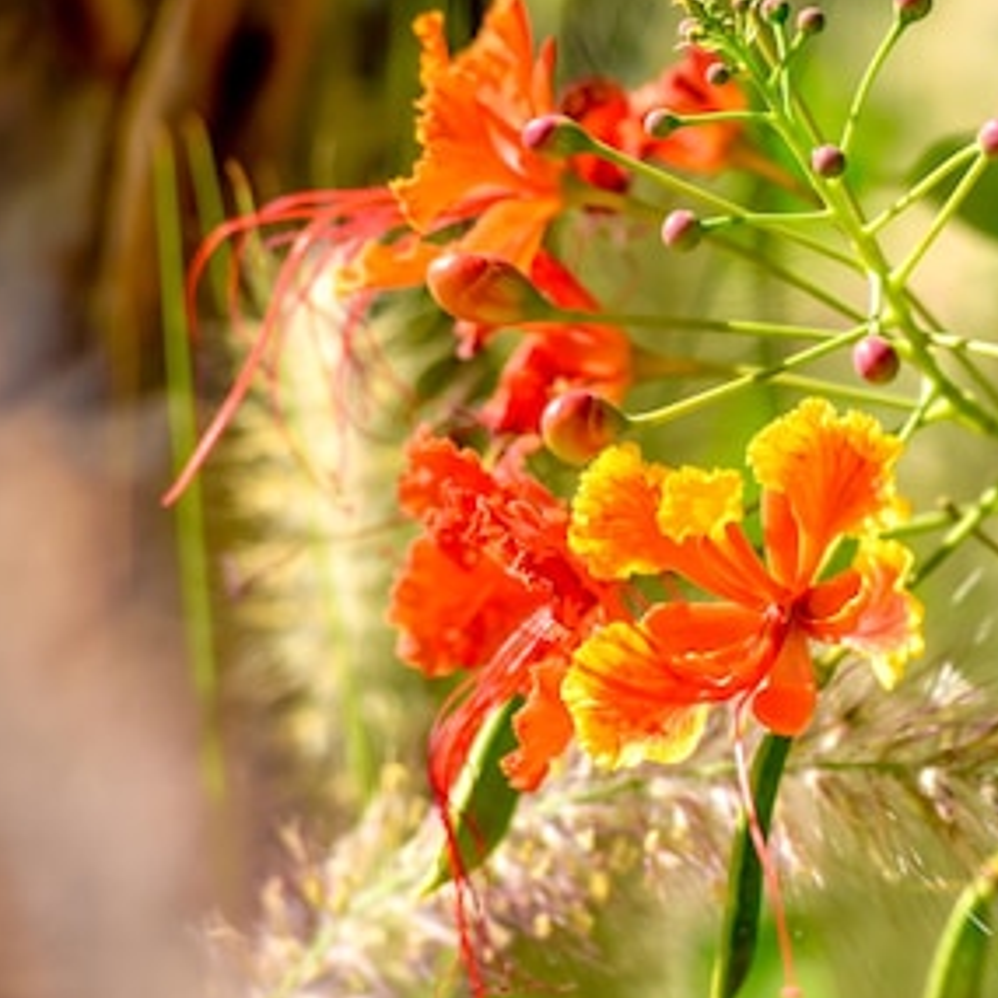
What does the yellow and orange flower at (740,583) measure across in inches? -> 2.1 in.
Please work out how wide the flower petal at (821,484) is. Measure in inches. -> 0.9 in.
